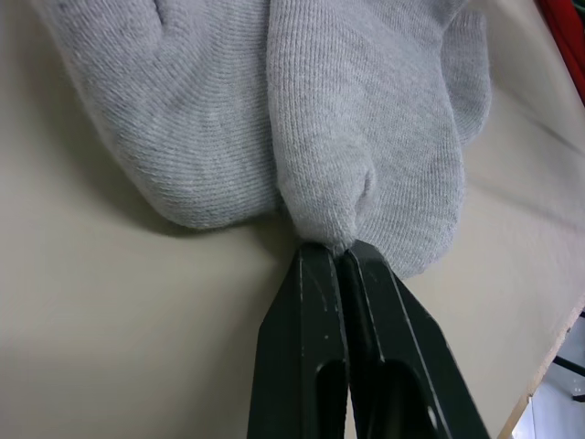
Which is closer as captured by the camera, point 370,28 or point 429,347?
point 429,347

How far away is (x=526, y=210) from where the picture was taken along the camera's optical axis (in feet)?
0.56

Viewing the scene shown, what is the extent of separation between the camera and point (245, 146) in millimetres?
81

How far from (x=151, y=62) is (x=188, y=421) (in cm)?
7.2

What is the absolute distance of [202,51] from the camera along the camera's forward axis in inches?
3.01

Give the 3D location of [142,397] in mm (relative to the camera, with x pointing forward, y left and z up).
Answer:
(71, 30, -36)

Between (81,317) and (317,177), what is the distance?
0.06 metres

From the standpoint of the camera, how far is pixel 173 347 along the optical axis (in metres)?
0.08

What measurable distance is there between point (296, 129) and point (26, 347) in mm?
68

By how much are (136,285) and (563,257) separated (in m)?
0.20

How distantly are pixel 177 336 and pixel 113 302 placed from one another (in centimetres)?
1.5

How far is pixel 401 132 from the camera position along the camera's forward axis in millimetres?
114

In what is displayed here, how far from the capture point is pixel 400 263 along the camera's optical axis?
103 millimetres

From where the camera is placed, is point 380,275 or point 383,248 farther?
point 383,248

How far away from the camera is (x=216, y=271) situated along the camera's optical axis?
8.3 centimetres

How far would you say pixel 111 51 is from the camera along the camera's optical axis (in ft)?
0.20

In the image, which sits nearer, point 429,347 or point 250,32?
point 429,347

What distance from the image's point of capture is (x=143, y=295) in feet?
0.25

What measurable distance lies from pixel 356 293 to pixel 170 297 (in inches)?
1.59

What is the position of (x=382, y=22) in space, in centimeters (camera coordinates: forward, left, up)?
(12.2, -3.1, 6.7)

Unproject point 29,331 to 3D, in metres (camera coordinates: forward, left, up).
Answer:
(0.065, 0.048, -0.021)
